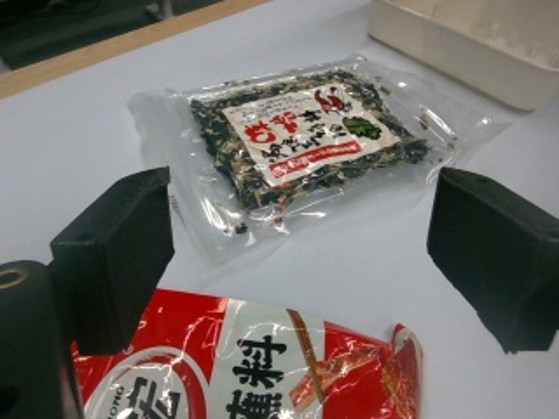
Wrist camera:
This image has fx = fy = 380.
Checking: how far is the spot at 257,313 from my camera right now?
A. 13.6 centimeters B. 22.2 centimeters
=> B
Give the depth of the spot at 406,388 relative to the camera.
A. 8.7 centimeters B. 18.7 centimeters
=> B
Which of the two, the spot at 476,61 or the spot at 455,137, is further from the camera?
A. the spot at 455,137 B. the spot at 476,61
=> B
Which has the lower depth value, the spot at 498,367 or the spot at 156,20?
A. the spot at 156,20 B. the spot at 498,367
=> B
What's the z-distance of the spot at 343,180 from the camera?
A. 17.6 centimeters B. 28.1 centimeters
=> B
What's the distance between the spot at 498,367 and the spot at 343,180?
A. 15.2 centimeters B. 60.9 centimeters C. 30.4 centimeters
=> A
